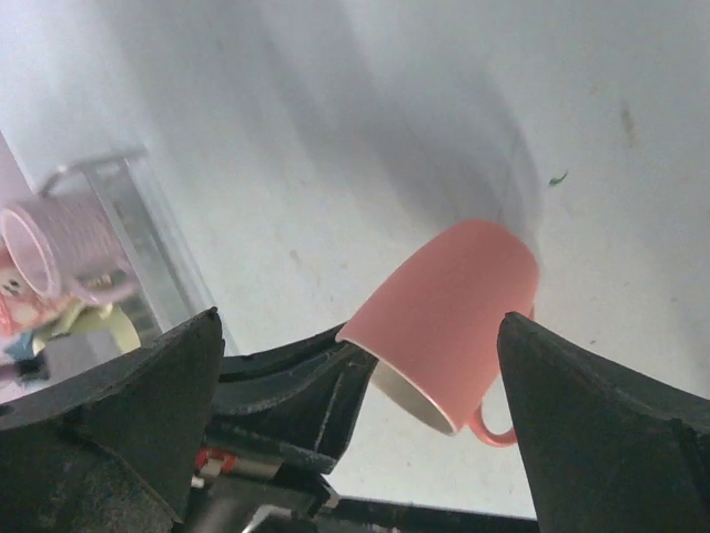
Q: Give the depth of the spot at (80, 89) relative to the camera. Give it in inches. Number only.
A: 21.8
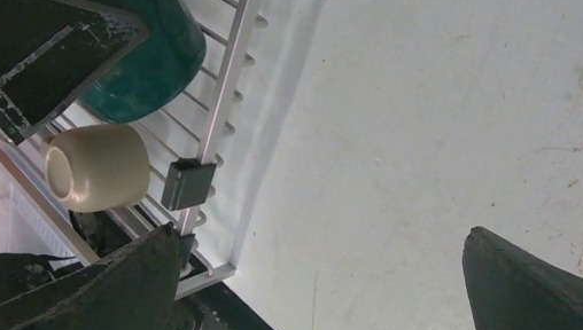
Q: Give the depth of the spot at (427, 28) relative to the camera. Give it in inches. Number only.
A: 10.6
